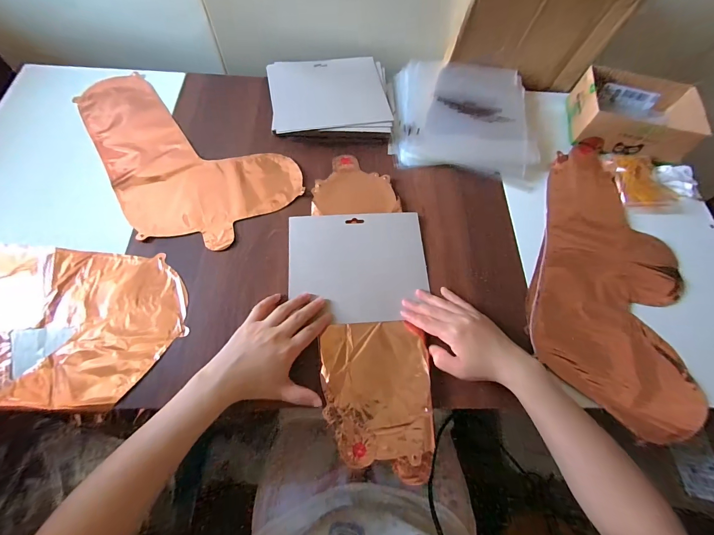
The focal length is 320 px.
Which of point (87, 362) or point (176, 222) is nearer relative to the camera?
point (87, 362)

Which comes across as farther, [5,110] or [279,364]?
[5,110]

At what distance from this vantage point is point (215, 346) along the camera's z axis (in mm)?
396

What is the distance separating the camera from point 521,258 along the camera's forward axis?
0.477 m

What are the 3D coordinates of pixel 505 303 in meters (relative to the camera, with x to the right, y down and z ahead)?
(0.206, 0.050, 0.443)

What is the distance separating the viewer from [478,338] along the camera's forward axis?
1.219 ft

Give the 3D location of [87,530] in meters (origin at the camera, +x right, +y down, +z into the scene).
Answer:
(-0.233, 0.227, 0.275)

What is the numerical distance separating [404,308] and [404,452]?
0.165 meters

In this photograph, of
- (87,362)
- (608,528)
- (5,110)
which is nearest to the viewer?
(608,528)

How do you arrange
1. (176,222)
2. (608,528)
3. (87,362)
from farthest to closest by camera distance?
(176,222) > (87,362) > (608,528)

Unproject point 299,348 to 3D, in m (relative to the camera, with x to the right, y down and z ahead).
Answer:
(-0.068, 0.096, 0.377)

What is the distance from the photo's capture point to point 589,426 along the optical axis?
12.92 inches

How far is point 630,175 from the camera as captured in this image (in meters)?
0.530

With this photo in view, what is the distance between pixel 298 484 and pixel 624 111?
34.49 inches

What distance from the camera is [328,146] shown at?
0.549 meters

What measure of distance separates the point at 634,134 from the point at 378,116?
420 millimetres

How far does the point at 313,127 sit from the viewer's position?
535 mm

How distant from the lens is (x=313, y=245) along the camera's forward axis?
1.530 ft

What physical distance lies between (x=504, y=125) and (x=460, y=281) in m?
0.305

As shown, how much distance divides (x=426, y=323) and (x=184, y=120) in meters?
0.528

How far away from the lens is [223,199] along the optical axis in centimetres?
48.7

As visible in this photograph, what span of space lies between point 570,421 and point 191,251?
0.503 meters
